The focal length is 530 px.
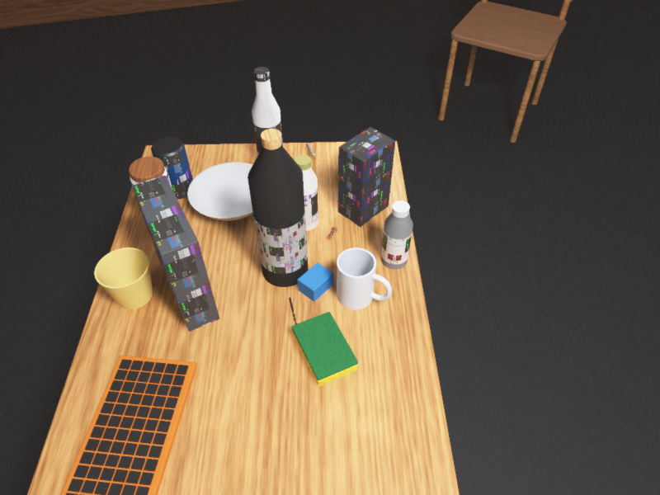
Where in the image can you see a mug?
(358, 287)

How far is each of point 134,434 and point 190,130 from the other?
2153 millimetres

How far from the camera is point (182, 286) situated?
2.755ft

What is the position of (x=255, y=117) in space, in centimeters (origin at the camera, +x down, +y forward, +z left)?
(-27.4, 112.0, 15.7)

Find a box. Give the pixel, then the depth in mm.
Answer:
(365,176), 995 mm

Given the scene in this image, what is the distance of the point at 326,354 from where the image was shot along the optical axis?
86.4 centimetres

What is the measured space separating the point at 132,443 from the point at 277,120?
684 millimetres

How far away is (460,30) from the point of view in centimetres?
244.7

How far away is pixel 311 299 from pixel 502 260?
4.464ft

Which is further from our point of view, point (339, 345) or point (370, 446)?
point (339, 345)

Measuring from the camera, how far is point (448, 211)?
2.305 metres

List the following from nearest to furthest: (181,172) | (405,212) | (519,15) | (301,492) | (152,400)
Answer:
(301,492) → (152,400) → (405,212) → (181,172) → (519,15)

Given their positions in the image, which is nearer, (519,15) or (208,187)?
(208,187)

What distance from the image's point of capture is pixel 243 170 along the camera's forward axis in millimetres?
1169

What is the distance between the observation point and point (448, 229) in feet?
7.323

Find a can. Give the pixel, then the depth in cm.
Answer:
(174, 163), 107.9 cm

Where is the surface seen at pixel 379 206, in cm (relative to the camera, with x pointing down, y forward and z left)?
(-8.5, 110.5, -10.4)

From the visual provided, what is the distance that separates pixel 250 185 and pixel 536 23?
7.220 feet

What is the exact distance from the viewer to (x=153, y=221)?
0.819 m

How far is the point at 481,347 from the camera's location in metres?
1.850

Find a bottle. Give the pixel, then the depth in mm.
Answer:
(279,212), 846 mm
